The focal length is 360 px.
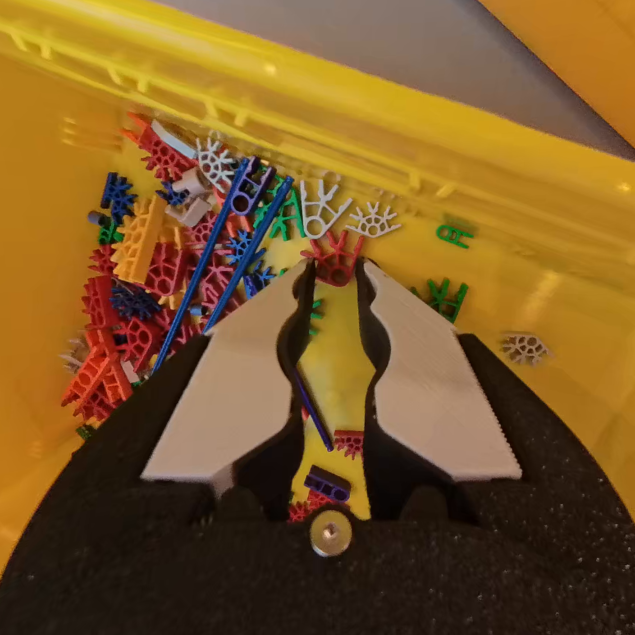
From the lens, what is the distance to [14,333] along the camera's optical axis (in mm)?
159

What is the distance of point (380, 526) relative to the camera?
5.4 centimetres

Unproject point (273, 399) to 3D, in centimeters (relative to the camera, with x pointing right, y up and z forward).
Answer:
(-0.9, -1.7, 7.9)

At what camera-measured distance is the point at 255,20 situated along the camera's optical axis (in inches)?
5.33

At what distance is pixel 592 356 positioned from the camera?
0.145 metres

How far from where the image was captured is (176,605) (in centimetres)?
4.8

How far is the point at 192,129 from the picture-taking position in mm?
138

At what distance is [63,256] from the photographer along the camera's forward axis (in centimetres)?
16.5

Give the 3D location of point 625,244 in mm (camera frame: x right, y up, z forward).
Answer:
(60, 14, 65)

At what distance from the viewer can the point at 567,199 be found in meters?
0.053

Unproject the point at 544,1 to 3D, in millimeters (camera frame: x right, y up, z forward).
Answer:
(62, 85, 90)

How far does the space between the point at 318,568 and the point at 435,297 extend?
11.9 centimetres

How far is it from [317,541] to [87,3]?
0.276 ft

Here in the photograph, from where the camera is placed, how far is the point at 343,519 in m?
0.055

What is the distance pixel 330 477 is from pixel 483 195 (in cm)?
15.8

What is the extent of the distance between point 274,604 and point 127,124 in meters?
0.179

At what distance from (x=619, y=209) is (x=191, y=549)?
0.078 meters
